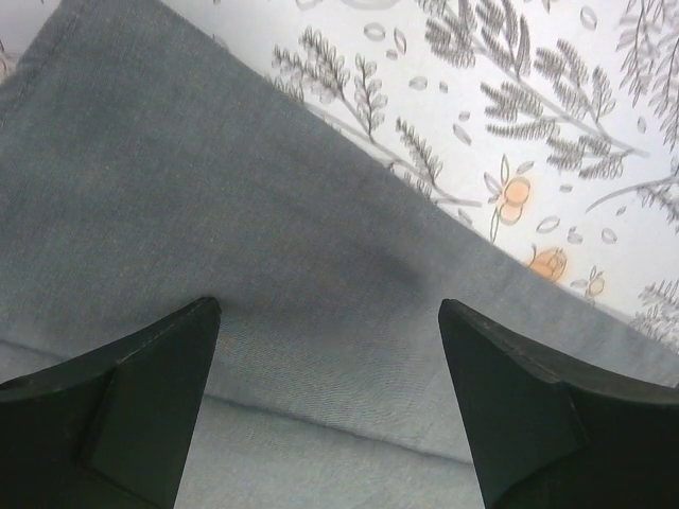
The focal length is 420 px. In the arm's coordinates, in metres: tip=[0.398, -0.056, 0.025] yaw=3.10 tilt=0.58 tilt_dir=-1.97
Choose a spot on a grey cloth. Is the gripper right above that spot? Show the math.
Grey cloth: at (168, 182)
Spot straight below the gripper: (324, 301)
Offset right in the image ~ -0.050 m
Offset up in the image ~ 0.045 m
Image right, in the arm's axes = (cos(yaw), sin(yaw)) = (cos(3.10), sin(3.10)) = (-0.999, 0.042)
Image up, in the arm's axes = (-sin(yaw), cos(yaw)) = (-0.042, -0.999)
Move = offset right * image right + offset up * image up = -0.050 * (-0.999, 0.042) + 0.045 * (-0.042, -0.999) = (0.048, -0.047) m
Target = tip + move = (0.398, -0.056) + (0.048, -0.047) = (0.446, -0.103) m
Distance to move = sqrt(0.048**2 + (-0.047)**2) = 0.067 m
Lined up (within 0.02 m)? 0.067 >= 0.02, so no
